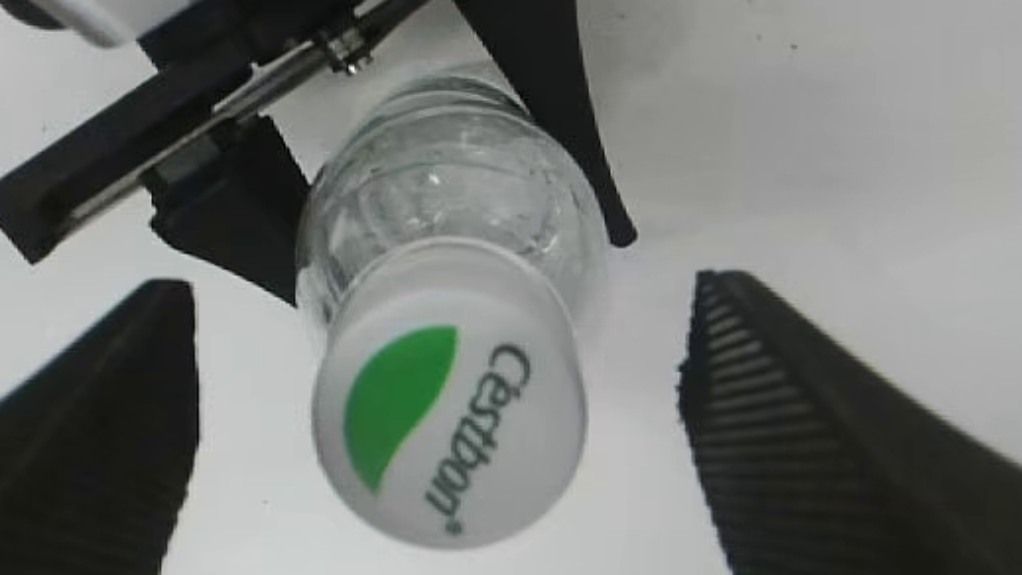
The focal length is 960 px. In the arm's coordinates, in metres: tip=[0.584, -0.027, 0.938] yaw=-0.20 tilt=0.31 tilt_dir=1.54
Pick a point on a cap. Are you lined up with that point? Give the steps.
Cap: at (449, 420)
Going straight down, the gripper lands at: (446, 349)
Offset right in the picture ≈ 0.001 m
Offset up in the picture ≈ -0.003 m
Picture right, in the arm's axes = (cos(yaw), sin(yaw)) = (cos(-0.20), sin(-0.20)) = (0.980, -0.199)
Picture up, in the arm's axes = (-sin(yaw), cos(yaw)) = (0.199, 0.980)
Move = offset right × picture right + offset up × picture up = 0.001 × (0.980, -0.199) + (-0.003) × (0.199, 0.980) = (0.000, -0.003) m
New position = tip + move = (0.584, -0.027) + (0.000, -0.003) = (0.584, -0.030) m
Length of the move = √(0.000² + (-0.003)²) = 0.003 m
Lined up (within 0.02 m)? 0.003 < 0.02, so yes
